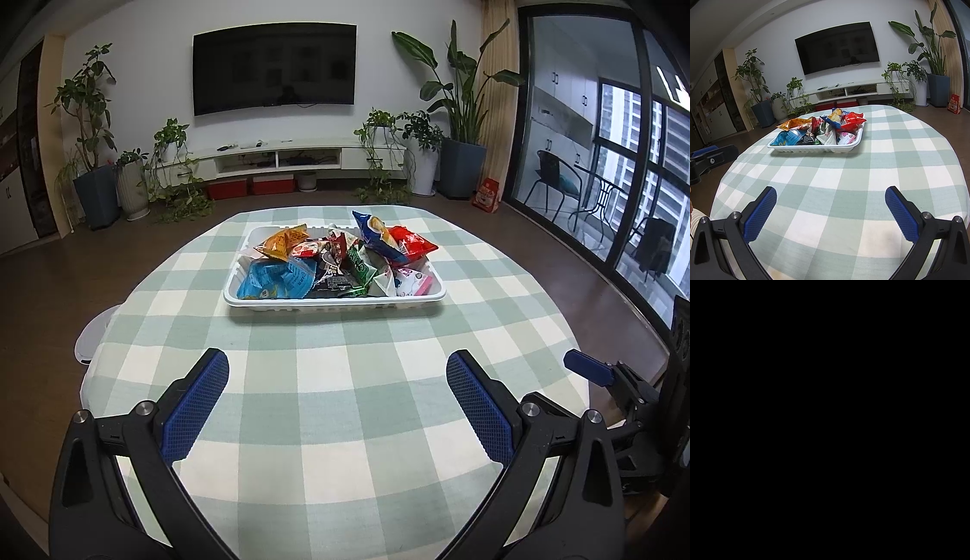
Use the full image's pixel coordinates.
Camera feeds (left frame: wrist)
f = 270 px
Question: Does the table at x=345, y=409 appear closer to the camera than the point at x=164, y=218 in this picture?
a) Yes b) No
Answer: a

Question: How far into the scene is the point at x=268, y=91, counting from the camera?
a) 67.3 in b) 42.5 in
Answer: a

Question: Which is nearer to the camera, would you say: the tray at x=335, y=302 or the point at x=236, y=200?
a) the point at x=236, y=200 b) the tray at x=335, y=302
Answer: b

